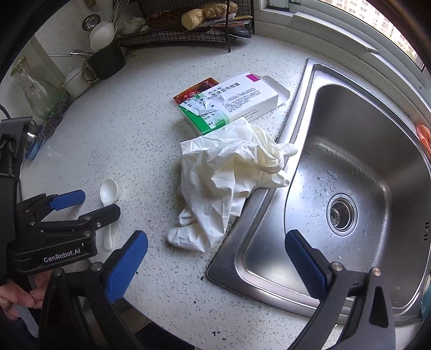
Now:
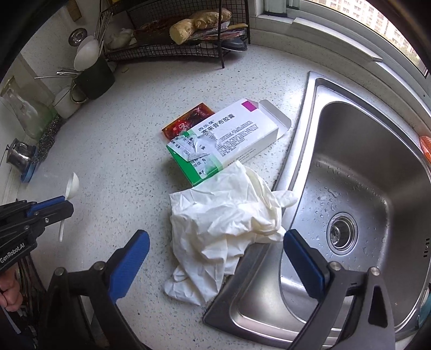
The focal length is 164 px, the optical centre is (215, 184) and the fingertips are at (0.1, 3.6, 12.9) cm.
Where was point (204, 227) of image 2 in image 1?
[215, 153]
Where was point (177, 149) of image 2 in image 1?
[189, 107]
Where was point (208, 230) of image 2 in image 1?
[219, 154]
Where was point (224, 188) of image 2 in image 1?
[231, 136]
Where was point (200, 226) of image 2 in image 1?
[210, 154]
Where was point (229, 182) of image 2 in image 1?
[236, 131]
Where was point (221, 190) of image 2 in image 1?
[228, 138]
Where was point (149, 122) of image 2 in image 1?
[161, 92]
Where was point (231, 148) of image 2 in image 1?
[237, 106]
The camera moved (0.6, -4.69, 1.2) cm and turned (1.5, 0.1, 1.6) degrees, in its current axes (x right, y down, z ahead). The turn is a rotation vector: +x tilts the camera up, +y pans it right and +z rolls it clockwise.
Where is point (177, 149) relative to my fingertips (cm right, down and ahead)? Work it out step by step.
Match in image 1: (189, 107)
Lens distortion: too large to triangulate
Estimated depth: about 16.1 cm
Right of the camera = (x - centre x) * depth / focal length = (177 - 215) * 16.1 / 164 = -3.7 cm
Down from the camera = (y - centre y) * depth / focal length = (149 - 184) * 16.1 / 164 = -3.4 cm
Offset = (right, down, depth) - fingertips = (-3.7, -3.4, 16.1) - (0.1, 3.6, 12.9) = (-3.8, -7.0, 3.2) cm
Between the fingers? no
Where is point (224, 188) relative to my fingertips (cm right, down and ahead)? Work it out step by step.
Match in image 1: (231, 136)
Lens distortion: small
Without the rotation = (231, 136) rotated by (-1.5, -0.1, -1.6) degrees = (229, 140)
Parallax in y = 140 - 188 = -48 px
Pixels from centre = 140 - 184 = -44 px
Depth = (focal length * move down - pixels from centre * move ahead) / parallax = (164 * (-4.69) - (-44) * 1.2) / (-48) = (-769.16 - (-52.8)) / (-48) = -716.36 / (-48) = 14.9 cm
Right of the camera = (x - centre x) * depth / focal length = (224 - 215) * 14.9 / 164 = 0.8 cm
Down from the camera = (y - centre y) * depth / focal length = (188 - 184) * 14.9 / 164 = 0.4 cm
Offset = (right, down, depth) - fingertips = (0.8, 0.4, 14.9) - (0.1, 3.6, 12.9) = (0.7, -3.2, 2.0) cm
Between the fingers? no
